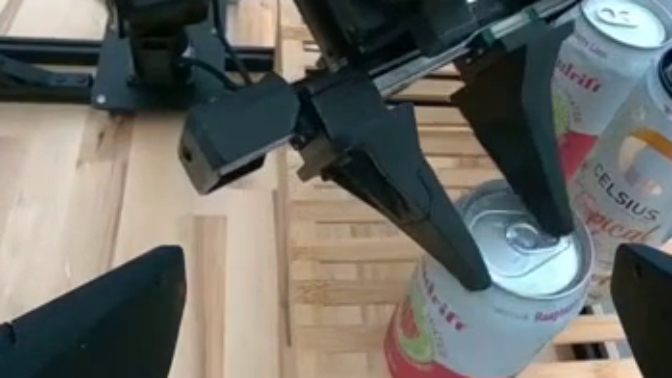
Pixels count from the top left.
How far is the pink can at (486, 315) in front of your fingers, counting only the direction they point?
[A] 0.173 m
[B] 0.308 m
[C] 0.054 m
[D] 0.097 m
=> [D] 0.097 m
In the wrist camera image, what side-to-side and up-down translation aligns the tool tip with the pink can at (486, 315)?
[A] left by 0.040 m, up by 0.077 m
[B] right by 0.040 m, down by 0.077 m
[C] right by 0.040 m, up by 0.077 m
[D] left by 0.040 m, down by 0.077 m
=> [B] right by 0.040 m, down by 0.077 m
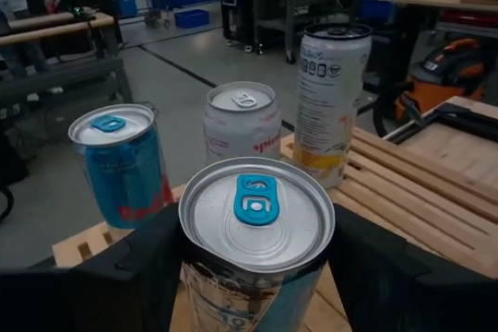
How far is the blue can at (120, 166) in front of your fingers, counting only the direction they point?
[A] 0.101 m
[B] 0.067 m
=> [B] 0.067 m
In the wrist camera image, what side-to-side and up-down translation aligns the tool tip with the tall pale can at (332, 92)?
[A] right by 0.073 m, up by 0.030 m
[B] left by 0.073 m, down by 0.030 m
[C] left by 0.073 m, up by 0.030 m
[D] right by 0.073 m, down by 0.030 m
=> [A] right by 0.073 m, up by 0.030 m
